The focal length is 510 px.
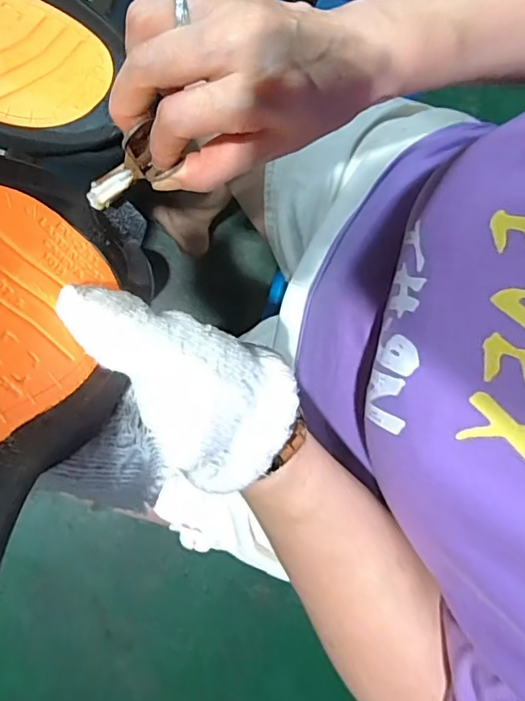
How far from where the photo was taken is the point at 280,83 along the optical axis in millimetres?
177

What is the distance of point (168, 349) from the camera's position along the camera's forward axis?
7.64 inches

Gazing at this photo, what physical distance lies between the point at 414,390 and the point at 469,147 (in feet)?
0.45

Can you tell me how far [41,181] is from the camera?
213mm

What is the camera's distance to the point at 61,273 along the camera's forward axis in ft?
0.67

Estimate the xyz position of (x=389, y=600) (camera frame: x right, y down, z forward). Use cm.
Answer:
(5.1, 10.4, 29.4)

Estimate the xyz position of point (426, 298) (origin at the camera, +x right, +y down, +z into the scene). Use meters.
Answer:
(0.077, -0.033, 0.276)

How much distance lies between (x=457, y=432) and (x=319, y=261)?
220 millimetres

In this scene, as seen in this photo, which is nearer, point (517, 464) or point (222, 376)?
point (222, 376)

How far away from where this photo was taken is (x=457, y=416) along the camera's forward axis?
0.26 metres

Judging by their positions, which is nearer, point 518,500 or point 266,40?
point 266,40

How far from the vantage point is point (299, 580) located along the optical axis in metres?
0.29

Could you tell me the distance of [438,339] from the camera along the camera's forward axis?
268 mm

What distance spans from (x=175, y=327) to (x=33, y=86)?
0.681 ft

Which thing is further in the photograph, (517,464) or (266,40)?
(517,464)

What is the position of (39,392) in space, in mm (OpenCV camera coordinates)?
(-72, 11, 160)

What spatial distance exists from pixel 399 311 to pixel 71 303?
17.6 cm

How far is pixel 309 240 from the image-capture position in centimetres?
45.8

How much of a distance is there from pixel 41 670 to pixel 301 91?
1.15 metres

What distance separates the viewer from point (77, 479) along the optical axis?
186 millimetres

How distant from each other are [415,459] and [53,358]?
0.17m
